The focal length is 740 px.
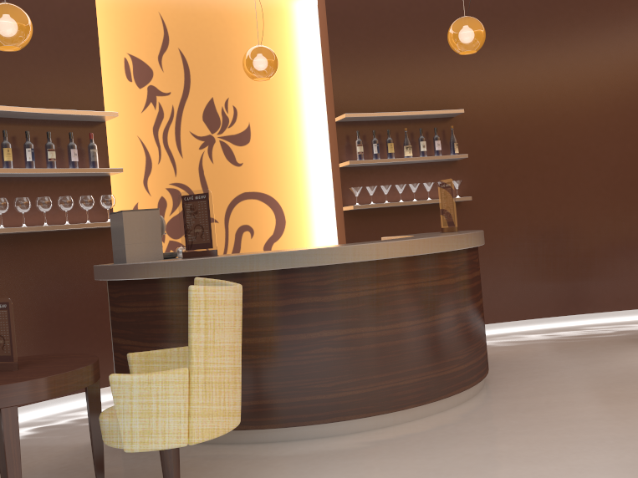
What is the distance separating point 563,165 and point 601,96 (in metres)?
0.82

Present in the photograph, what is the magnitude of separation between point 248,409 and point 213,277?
0.79 meters

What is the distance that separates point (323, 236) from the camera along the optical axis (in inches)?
312

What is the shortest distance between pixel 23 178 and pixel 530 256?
4.88m

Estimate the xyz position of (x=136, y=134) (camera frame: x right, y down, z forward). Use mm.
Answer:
(-1714, -981, 7000)

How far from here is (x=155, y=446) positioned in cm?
309

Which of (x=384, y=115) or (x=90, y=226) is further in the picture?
(x=384, y=115)

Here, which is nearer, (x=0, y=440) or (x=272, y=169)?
(x=0, y=440)

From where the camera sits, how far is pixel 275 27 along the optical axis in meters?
7.73

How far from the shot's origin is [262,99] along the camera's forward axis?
7631 mm

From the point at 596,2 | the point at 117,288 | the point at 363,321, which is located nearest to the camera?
the point at 363,321

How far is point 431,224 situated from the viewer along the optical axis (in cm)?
746

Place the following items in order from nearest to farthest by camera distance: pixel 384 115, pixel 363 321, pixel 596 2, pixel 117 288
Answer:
pixel 363 321 → pixel 117 288 → pixel 384 115 → pixel 596 2

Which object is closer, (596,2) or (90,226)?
(90,226)

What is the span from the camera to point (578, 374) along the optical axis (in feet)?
17.5

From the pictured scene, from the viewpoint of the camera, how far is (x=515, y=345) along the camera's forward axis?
6764 mm

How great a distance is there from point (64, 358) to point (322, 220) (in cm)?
447

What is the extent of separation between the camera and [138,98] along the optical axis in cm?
702

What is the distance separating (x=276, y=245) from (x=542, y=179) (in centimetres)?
284

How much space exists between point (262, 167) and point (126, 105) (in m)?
1.47

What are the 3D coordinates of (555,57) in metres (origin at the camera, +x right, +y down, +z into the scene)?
(2.46, -1.89, 7.63)

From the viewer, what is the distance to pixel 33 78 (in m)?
5.72

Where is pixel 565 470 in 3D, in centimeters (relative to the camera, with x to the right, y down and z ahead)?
(113, 107, 341)
